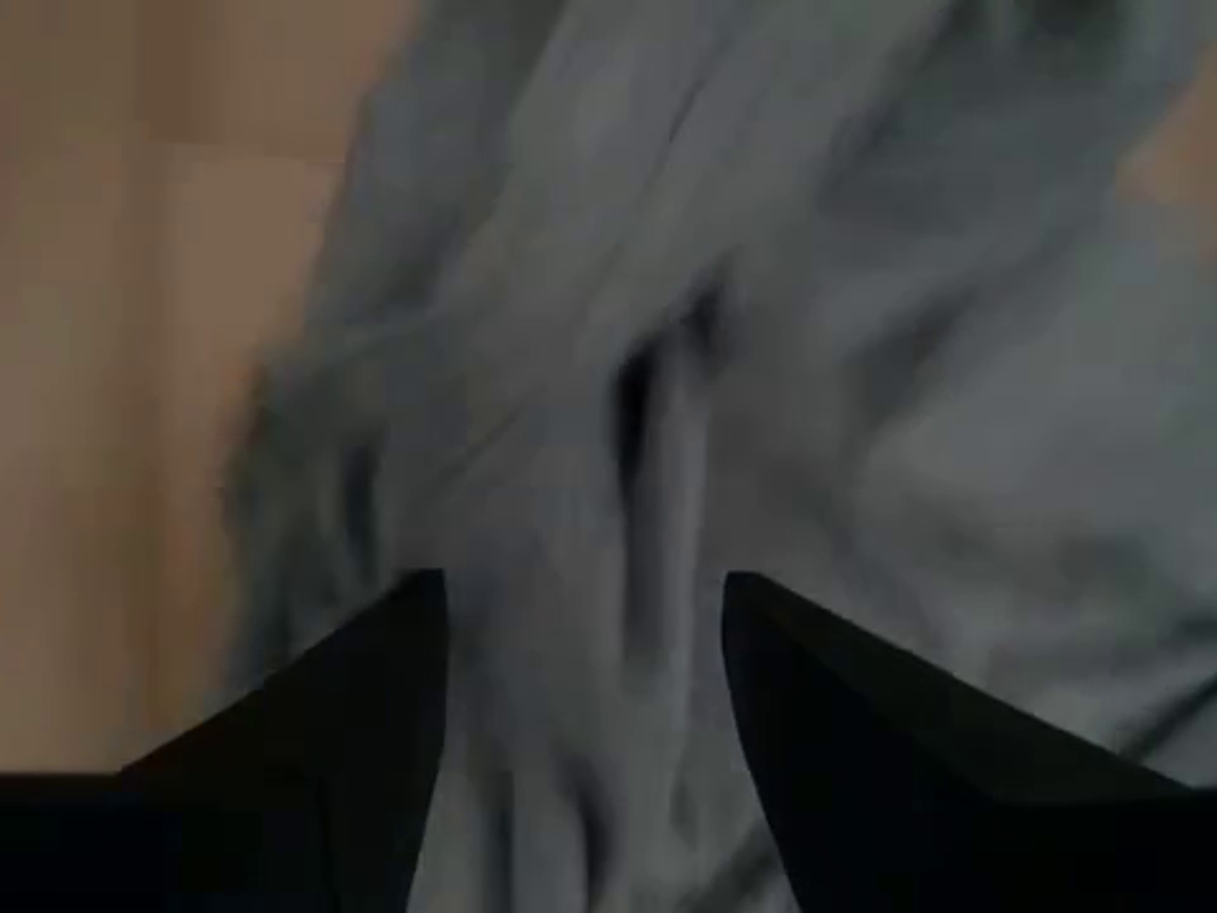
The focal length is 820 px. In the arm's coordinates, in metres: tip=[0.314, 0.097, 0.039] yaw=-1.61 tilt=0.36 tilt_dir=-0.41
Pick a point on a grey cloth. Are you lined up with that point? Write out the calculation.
Grey cloth: pixel (756, 315)
Going straight down, the gripper lands at: (535, 555)
Gap right in the image ~ 0.045 m
Gap up in the image ~ 0.046 m
Image right, in the arm's axes = (cos(yaw), sin(yaw)) = (cos(-1.61), sin(-1.61)) = (-0.039, -0.999)
Image up, in the arm's axes = (-sin(yaw), cos(yaw)) = (0.999, -0.039)
Move = gap right * image right + gap up * image up = 0.045 * (-0.039, -0.999) + 0.046 * (0.999, -0.039) = (0.044, -0.047) m
New position = tip + move = (0.314, 0.097) + (0.044, -0.047) = (0.358, 0.050) m
Length of the move = sqrt(0.044**2 + (-0.047)**2) = 0.064 m
Lined up (within 0.02 m)? 0.064 >= 0.02, so no
